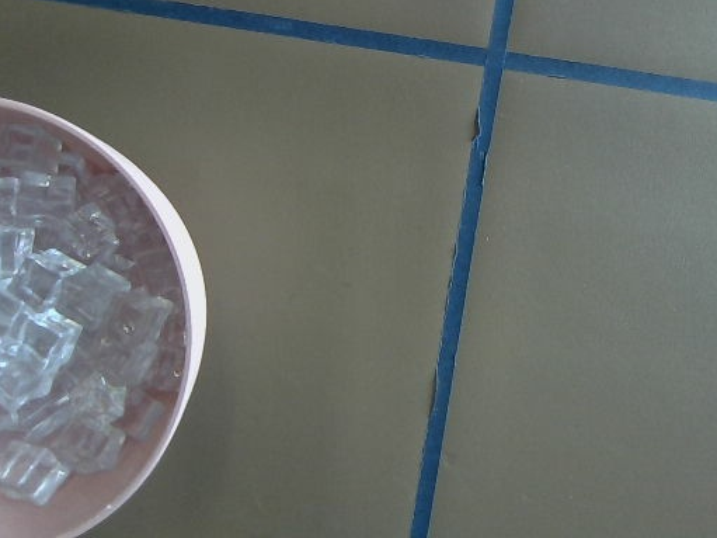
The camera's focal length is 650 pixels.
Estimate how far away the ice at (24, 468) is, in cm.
32.0
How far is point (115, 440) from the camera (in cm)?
32.0
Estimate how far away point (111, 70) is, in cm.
37.0
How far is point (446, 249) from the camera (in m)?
0.370
